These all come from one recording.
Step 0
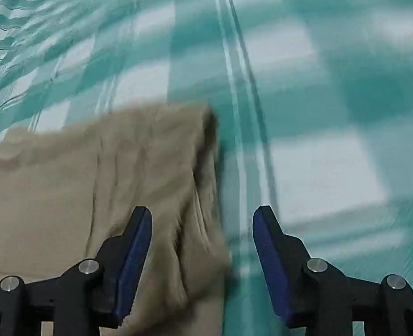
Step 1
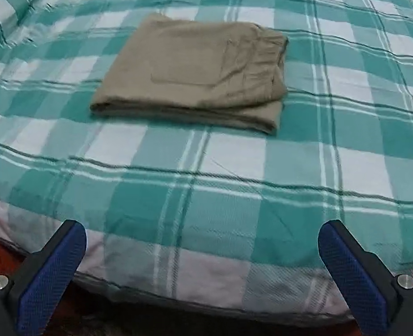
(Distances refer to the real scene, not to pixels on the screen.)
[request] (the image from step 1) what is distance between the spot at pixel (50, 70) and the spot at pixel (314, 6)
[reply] 0.619 meters
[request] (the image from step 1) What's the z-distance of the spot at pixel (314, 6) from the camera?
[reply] 0.524 meters
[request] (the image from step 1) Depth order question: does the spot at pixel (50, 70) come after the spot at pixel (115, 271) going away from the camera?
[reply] yes
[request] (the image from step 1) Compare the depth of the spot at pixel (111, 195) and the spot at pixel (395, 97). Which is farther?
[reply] the spot at pixel (395, 97)
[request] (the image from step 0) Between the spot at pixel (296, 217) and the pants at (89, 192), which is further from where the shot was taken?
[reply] the pants at (89, 192)
